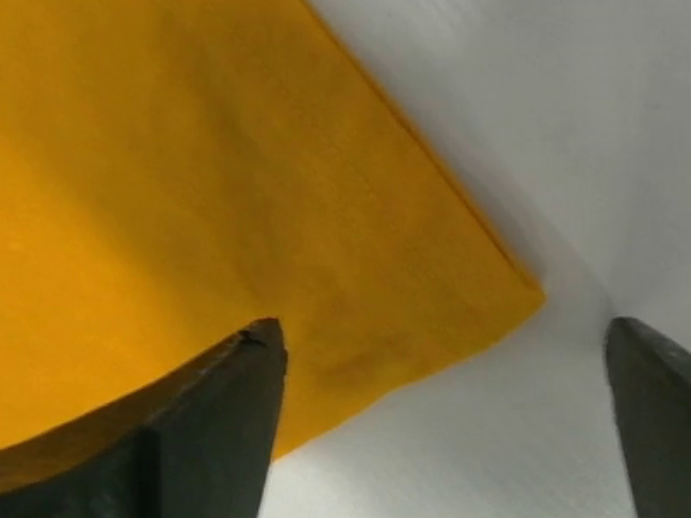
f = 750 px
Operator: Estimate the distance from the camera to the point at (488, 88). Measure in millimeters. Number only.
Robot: 136
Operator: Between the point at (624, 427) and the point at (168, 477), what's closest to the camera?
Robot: point at (168, 477)
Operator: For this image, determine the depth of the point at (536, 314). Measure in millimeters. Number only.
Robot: 150
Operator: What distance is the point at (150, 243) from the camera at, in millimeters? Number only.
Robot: 168
